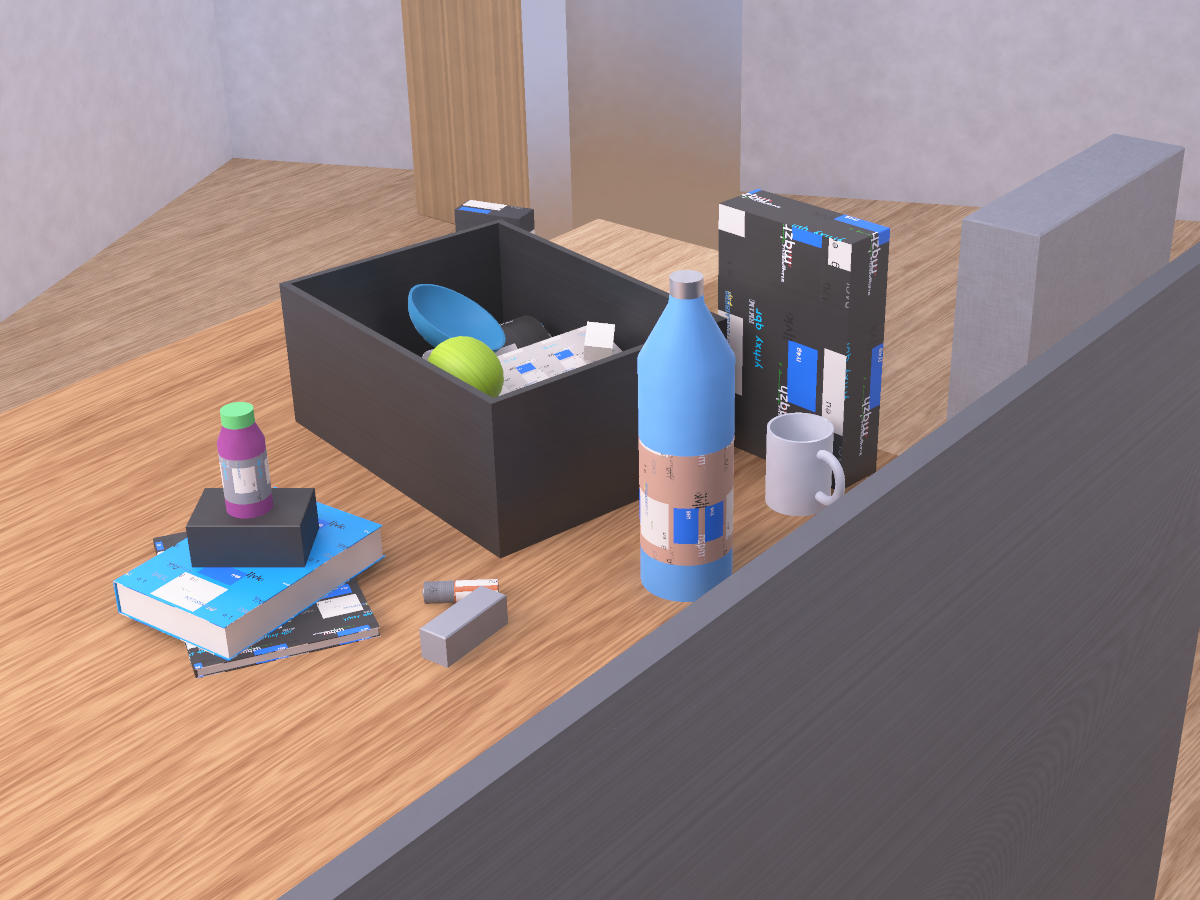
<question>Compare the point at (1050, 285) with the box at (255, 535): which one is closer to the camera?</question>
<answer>the box at (255, 535)</answer>
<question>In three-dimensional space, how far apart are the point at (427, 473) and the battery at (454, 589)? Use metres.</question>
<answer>0.18 m</answer>
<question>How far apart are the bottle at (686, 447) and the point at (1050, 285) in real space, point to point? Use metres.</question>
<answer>1.85 m</answer>
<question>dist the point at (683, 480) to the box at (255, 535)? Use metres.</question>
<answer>0.40 m</answer>
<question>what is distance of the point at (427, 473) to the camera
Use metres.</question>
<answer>1.76 m</answer>
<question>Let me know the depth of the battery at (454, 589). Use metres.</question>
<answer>1.62 m</answer>
